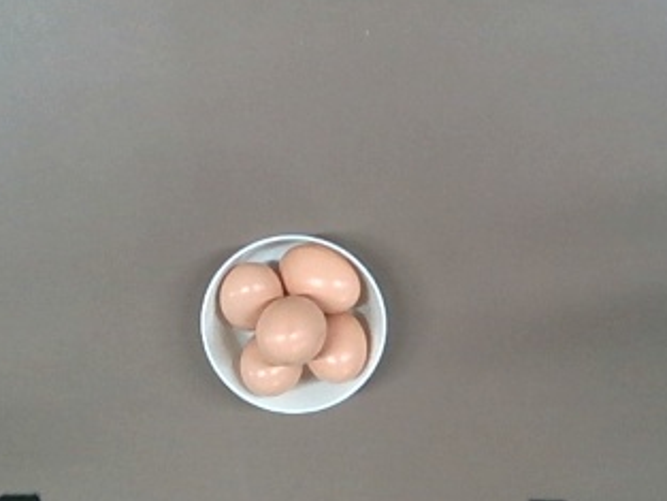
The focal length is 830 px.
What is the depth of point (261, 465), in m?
0.593
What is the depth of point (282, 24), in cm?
54.4
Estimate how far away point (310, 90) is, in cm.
55.1
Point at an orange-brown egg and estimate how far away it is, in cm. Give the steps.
Position in the image: (344, 354)
Opposite edges: (330, 381), (355, 315)
Span in the image = sqrt((355 - 330)**2 + (381 - 315)**2) = 71 px
Actual span ~ 4.4 cm
Depth = focal length * actual span / span in the image = 830 * 4.4 / 71 = 51.4 cm
